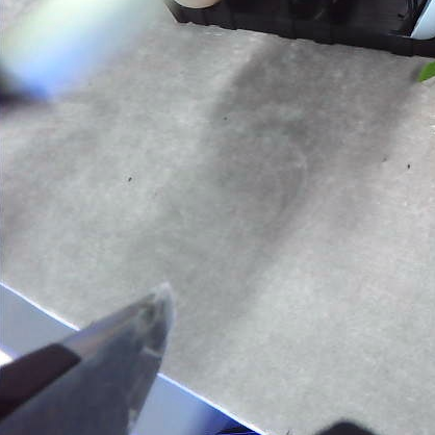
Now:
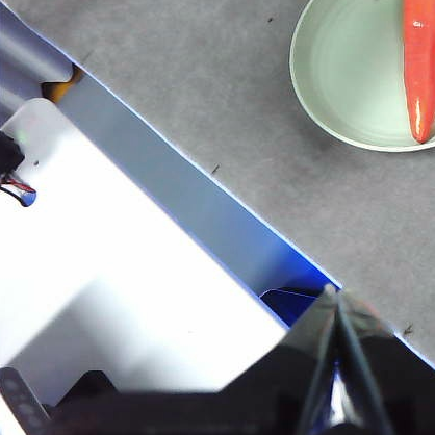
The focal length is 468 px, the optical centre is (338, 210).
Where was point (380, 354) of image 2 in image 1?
on the gripper
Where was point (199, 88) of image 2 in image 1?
[69, 252]
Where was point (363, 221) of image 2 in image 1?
[233, 339]
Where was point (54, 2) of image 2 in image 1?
out of view
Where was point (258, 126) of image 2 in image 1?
[128, 274]
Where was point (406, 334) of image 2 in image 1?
out of view
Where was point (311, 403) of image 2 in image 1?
on the gripper
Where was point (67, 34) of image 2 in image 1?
out of view
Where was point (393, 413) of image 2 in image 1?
on the gripper
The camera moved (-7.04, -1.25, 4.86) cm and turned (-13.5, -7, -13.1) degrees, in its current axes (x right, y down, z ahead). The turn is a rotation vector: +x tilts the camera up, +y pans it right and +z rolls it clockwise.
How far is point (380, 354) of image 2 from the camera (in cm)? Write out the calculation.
In image 1: it moves with the camera, so can't triangulate
Estimated depth ~ 9.3 cm
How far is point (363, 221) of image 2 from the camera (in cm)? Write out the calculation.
In image 1: (233, 339)
Lens distortion: small
With the camera's turn undone = (233, 339) rotated by (13.5, 7, 13.1) degrees = (281, 206)
Parallax in x = 281 - 363 = -82 px
Pixels from centre = 281 - 338 = -57 px
Depth = (focal length * move right - pixels from centre * move ahead) / parallax = (468 * (-7.04) - (-57) * 4.86) / (-82) = (-3294.72 - (-277.02)) / (-82) = -3017.7 / (-82) = 36.8 cm
